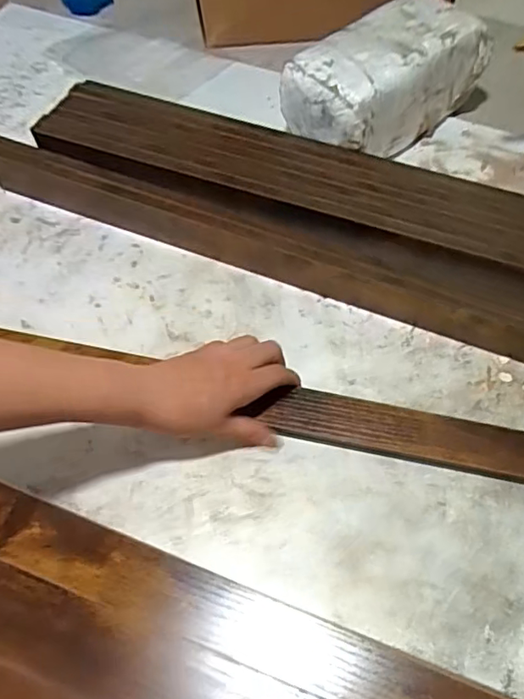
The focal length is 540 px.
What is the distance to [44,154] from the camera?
666 mm

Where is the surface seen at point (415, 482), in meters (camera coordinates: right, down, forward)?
(0.132, 0.115, 0.436)

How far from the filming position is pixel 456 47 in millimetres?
646

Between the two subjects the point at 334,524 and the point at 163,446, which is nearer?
the point at 334,524

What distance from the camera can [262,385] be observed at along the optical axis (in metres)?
0.458

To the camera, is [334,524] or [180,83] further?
[180,83]

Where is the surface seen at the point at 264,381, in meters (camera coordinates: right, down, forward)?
(0.004, 0.030, 0.460)

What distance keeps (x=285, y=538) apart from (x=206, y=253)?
1.071 ft

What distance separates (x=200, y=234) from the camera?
1.949ft

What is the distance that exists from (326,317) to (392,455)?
6.66 inches

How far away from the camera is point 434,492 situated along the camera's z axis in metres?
0.428

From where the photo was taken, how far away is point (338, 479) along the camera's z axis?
444 mm

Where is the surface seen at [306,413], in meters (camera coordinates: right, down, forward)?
(0.040, 0.058, 0.467)

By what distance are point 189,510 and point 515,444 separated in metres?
0.282

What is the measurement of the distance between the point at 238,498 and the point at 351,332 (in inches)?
8.02

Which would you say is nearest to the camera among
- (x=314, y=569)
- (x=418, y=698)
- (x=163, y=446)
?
(x=418, y=698)

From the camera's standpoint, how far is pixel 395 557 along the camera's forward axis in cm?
39.5

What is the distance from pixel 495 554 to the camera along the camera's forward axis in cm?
38.9

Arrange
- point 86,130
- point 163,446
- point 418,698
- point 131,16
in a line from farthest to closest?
point 131,16
point 86,130
point 163,446
point 418,698

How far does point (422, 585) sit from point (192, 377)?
24.2 centimetres

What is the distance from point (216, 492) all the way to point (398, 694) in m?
0.221

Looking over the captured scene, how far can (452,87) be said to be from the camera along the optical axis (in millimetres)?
688

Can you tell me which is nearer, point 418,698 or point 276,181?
point 418,698
